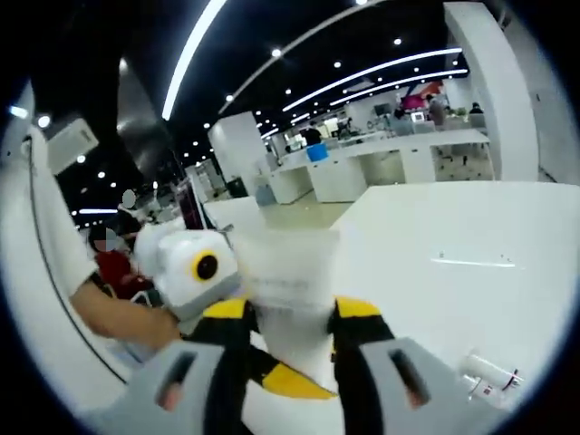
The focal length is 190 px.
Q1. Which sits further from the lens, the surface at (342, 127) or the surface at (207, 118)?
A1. surface at (342, 127)

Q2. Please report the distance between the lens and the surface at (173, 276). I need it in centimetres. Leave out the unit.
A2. 12

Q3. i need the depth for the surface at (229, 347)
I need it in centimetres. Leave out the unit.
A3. 6

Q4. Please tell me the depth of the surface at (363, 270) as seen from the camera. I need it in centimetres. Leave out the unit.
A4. 50

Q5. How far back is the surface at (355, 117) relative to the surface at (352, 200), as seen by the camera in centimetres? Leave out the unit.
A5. 263

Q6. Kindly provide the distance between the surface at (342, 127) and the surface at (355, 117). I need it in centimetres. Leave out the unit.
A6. 73

